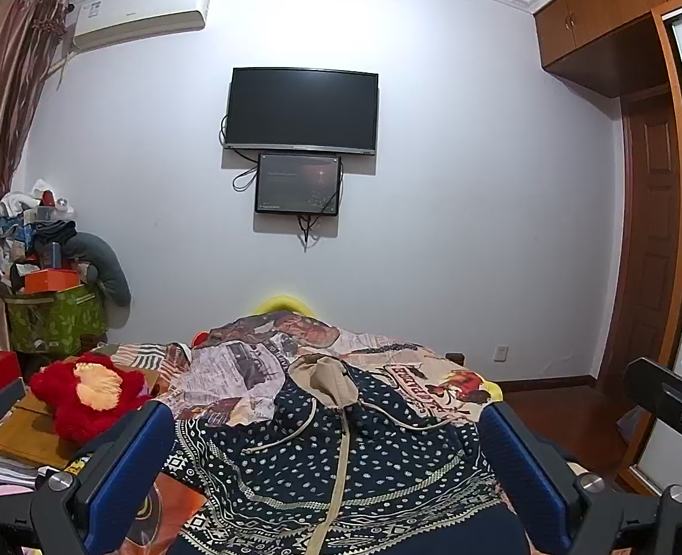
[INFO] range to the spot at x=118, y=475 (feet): 0.2
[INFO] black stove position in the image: No black stove in view.
